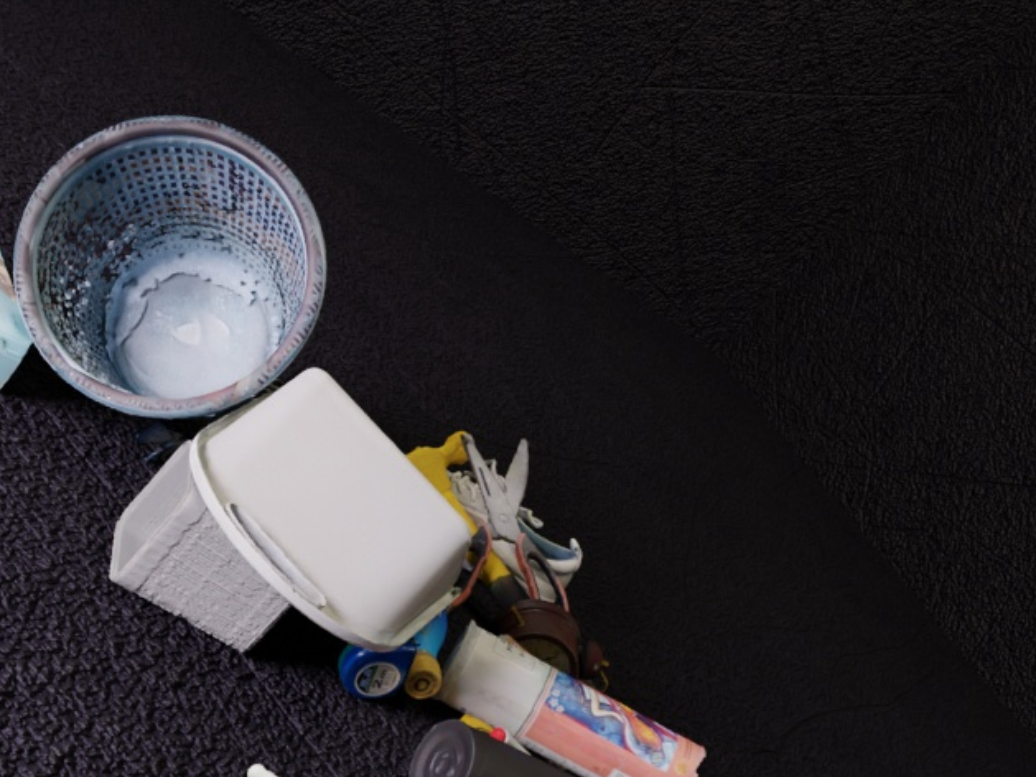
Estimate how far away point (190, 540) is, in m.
1.01
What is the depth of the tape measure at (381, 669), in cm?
113.1
